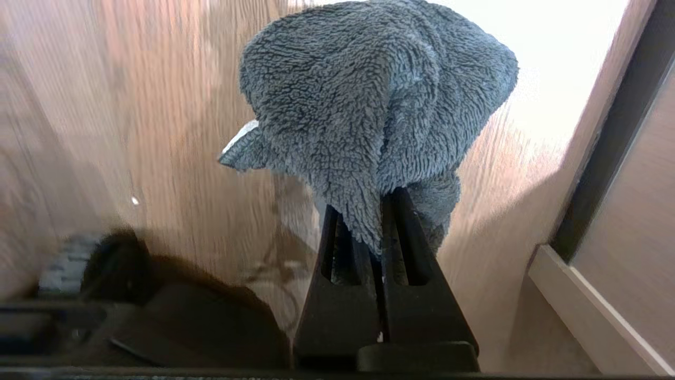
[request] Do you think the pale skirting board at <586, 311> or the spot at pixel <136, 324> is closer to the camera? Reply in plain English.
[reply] Comparing the pale skirting board at <586, 311> with the spot at pixel <136, 324>, the nearer to the camera is the spot at pixel <136, 324>.
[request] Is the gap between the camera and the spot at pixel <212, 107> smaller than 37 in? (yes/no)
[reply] Yes.
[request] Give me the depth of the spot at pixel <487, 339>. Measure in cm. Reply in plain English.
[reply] The distance between the lens and the spot at pixel <487, 339> is 63.8 cm.
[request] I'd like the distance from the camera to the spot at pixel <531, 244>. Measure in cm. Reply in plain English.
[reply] The range from the camera to the spot at pixel <531, 244> is 54.2 cm.
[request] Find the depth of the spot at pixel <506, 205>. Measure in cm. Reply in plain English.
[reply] The distance from the camera to the spot at pixel <506, 205> is 50.8 cm.
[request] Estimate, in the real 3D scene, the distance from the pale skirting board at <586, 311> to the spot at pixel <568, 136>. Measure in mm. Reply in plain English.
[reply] Measured in 3D, the distance from the pale skirting board at <586, 311> to the spot at pixel <568, 136> is 234 mm.
